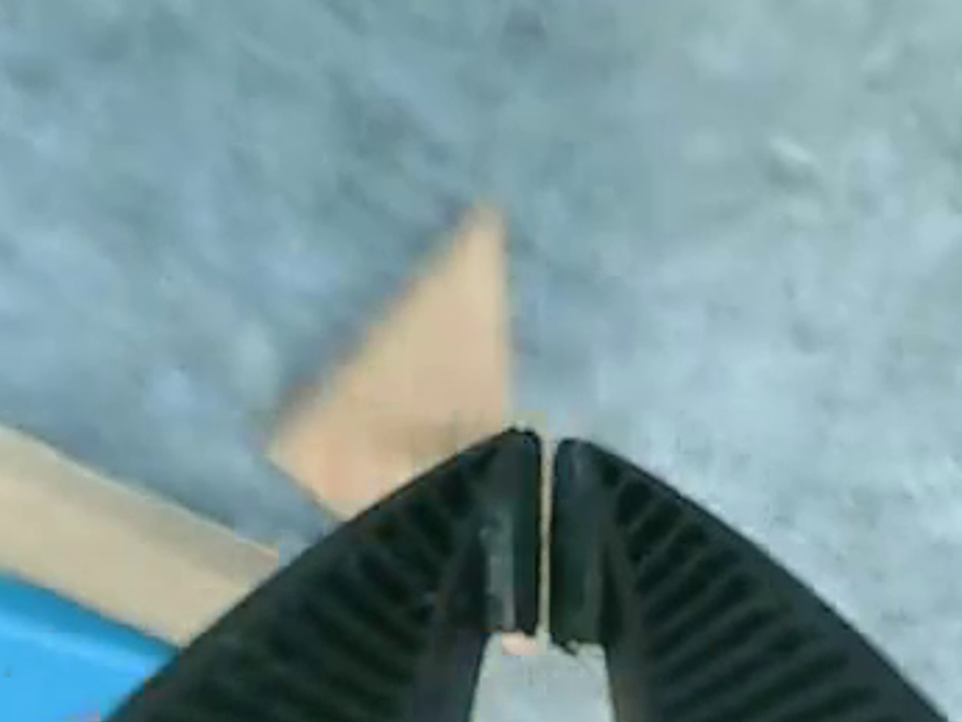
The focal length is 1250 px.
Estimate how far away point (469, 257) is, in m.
0.131
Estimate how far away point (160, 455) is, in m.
0.135
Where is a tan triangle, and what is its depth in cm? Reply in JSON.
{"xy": [419, 391], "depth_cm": 13.3}
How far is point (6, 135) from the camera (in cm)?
12.8
